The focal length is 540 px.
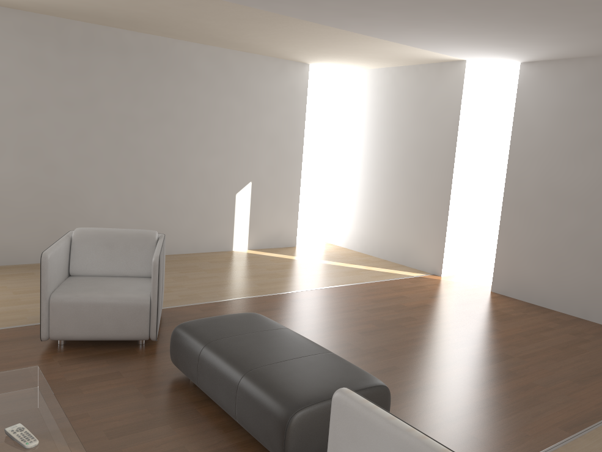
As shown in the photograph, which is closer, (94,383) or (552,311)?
(94,383)

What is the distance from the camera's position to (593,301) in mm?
5232

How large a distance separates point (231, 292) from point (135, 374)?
79.1 inches

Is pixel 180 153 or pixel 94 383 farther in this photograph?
pixel 180 153

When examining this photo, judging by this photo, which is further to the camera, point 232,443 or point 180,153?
point 180,153

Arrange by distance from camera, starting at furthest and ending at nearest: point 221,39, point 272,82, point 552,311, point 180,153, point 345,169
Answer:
point 345,169 > point 272,82 > point 180,153 > point 221,39 > point 552,311

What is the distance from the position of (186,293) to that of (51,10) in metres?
3.06

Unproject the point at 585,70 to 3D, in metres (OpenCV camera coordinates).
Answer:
(2.74, -1.50, 5.23)

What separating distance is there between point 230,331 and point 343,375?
812 mm

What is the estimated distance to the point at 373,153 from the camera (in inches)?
298

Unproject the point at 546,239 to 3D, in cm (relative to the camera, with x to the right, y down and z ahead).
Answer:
(253, 14, 559)

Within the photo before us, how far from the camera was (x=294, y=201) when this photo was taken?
7.78 metres

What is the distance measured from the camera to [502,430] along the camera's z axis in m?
3.01

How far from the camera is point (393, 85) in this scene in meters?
7.23

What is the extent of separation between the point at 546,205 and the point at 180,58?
4423 millimetres

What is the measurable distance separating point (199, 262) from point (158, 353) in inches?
110

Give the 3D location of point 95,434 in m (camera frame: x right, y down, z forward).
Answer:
(-1.01, 1.03, 2.67)

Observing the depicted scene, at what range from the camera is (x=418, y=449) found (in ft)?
5.18

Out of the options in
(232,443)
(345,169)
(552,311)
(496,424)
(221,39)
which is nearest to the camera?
(232,443)

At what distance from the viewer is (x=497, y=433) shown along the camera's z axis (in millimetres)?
2976

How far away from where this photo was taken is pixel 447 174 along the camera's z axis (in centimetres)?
658

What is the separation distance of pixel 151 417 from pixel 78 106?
410 centimetres

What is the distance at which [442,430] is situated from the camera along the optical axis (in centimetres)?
296
